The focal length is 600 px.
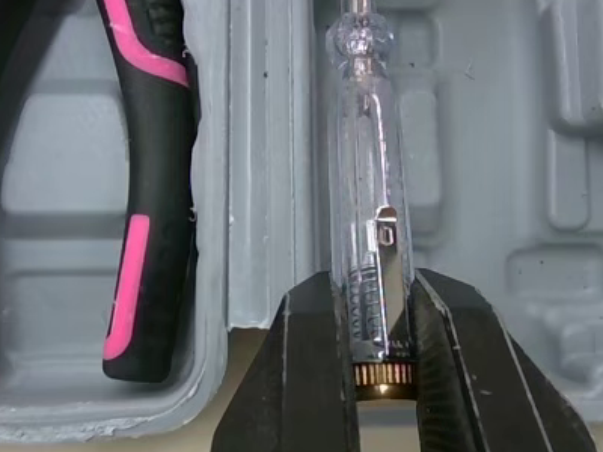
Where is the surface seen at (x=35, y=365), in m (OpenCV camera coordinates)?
(-0.055, 0.029, 0.125)

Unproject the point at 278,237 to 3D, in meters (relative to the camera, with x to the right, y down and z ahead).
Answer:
(-0.004, 0.002, 0.114)

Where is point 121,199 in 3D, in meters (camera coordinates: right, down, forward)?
(-0.037, -0.005, 0.126)

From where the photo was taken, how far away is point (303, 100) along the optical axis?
117 millimetres

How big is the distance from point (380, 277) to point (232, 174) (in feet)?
0.12

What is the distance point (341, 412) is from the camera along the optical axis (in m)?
0.06

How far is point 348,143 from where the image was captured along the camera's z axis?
110mm

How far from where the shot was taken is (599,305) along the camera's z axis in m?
0.12

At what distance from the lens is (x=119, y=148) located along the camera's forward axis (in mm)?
127

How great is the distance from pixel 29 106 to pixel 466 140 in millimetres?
92

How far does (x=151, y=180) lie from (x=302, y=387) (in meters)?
0.06

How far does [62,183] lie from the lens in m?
0.13

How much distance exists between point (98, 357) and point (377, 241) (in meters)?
0.06

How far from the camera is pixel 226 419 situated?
2.56 inches

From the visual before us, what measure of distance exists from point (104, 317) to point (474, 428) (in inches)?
3.40

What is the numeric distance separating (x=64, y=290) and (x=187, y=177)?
0.121ft

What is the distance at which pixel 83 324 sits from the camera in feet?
0.41

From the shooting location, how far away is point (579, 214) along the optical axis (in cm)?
11.8
